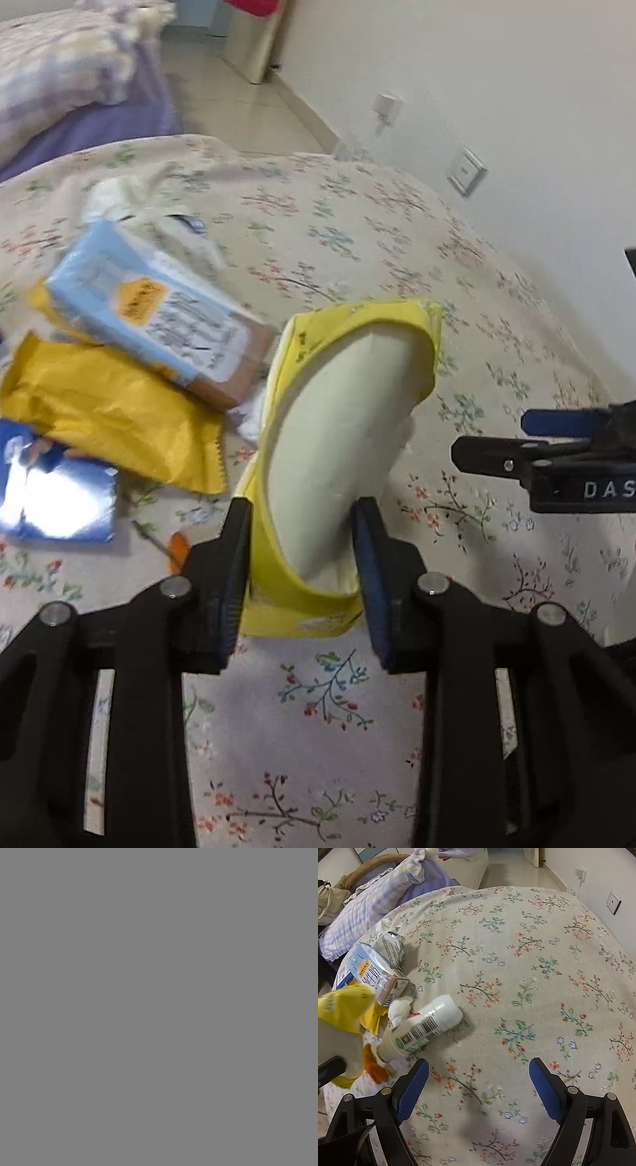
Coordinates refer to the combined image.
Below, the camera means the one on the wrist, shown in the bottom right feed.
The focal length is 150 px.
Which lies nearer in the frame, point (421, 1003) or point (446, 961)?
point (421, 1003)

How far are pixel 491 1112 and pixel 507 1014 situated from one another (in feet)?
0.377

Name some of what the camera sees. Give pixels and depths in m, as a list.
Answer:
- floral tablecloth (527, 985): 0.186 m
- orange scrap (374, 1067): 0.165 m
- white bottle (422, 1029): 0.157 m

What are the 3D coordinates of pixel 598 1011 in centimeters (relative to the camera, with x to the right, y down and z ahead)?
(16.2, 0.2, 15.3)

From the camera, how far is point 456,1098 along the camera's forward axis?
0.146 metres

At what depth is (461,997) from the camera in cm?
19.4

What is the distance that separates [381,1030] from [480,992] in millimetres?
161

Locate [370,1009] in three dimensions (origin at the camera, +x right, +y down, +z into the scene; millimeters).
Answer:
(-164, -1, 191)

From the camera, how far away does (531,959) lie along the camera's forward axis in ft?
0.657

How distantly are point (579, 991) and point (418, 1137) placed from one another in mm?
287

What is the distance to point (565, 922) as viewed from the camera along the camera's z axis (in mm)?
212

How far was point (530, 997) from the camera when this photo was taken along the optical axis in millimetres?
179

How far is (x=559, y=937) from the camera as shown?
207mm

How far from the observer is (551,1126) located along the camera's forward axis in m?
0.114

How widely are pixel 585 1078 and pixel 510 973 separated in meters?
0.167

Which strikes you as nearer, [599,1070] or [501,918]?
[599,1070]

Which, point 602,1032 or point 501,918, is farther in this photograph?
point 501,918

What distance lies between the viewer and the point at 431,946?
9.44 inches
